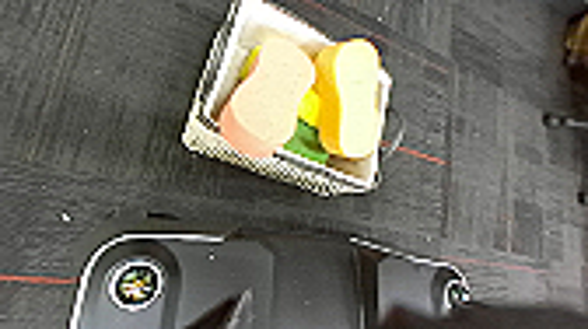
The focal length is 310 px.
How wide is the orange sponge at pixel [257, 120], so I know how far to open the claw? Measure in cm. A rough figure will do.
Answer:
About 10 centimetres
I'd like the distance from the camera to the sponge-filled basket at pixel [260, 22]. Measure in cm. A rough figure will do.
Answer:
About 63 centimetres
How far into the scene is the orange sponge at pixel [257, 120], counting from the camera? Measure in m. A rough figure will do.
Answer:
About 0.49 metres
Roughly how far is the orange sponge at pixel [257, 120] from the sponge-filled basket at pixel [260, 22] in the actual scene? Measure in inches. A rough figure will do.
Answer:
About 10 inches
